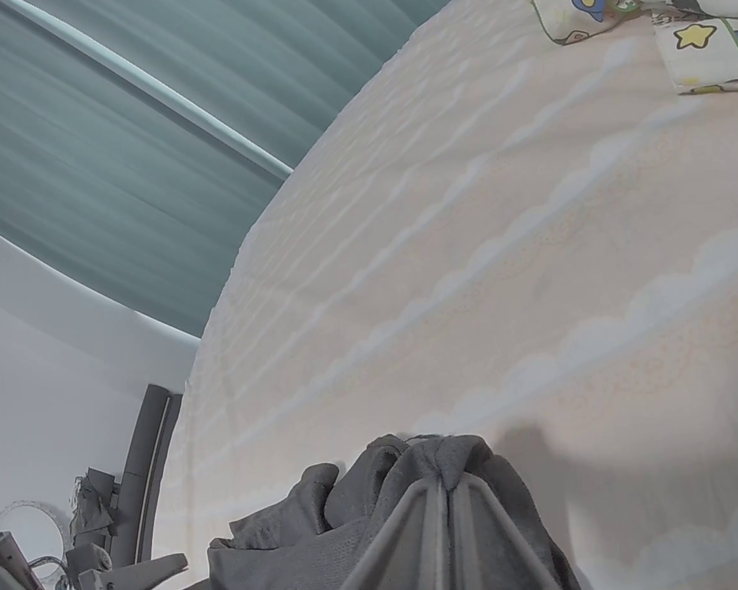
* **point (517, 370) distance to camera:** 12.3 cm
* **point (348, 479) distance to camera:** 15.3 cm
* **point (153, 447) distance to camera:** 183.3 cm
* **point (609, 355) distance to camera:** 9.4 cm
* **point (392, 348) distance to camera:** 20.2 cm
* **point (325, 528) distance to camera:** 15.7 cm
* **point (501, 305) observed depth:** 14.5 cm
